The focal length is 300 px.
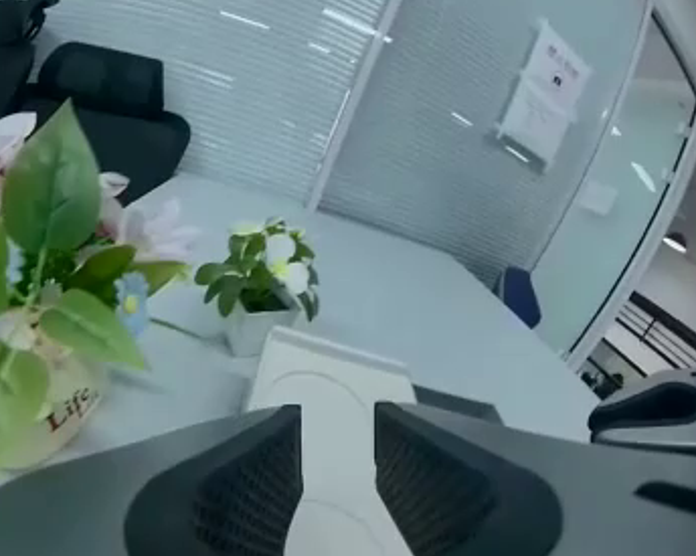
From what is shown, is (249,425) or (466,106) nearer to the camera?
(249,425)

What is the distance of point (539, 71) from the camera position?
0.894 m

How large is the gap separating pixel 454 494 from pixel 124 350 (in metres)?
0.122

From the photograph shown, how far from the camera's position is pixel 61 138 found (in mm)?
97

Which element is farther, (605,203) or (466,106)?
(605,203)

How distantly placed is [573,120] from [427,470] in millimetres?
1496

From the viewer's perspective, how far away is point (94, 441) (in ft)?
0.548

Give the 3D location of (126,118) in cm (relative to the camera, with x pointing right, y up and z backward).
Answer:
(-57.2, 40.9, -61.9)

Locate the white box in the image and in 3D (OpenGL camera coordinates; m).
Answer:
[334,381], at (-0.010, -0.083, -0.239)

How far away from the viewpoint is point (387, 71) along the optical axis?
0.824m

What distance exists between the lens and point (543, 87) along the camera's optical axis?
928 mm

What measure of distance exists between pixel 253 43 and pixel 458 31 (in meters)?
0.650

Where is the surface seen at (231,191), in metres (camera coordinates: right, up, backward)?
(-0.330, 0.246, -0.811)

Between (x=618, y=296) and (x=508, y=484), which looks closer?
(x=508, y=484)

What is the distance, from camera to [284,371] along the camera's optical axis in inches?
8.87

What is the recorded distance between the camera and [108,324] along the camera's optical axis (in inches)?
4.12

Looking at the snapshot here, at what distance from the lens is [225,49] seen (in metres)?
0.690

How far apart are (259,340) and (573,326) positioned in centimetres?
225.1
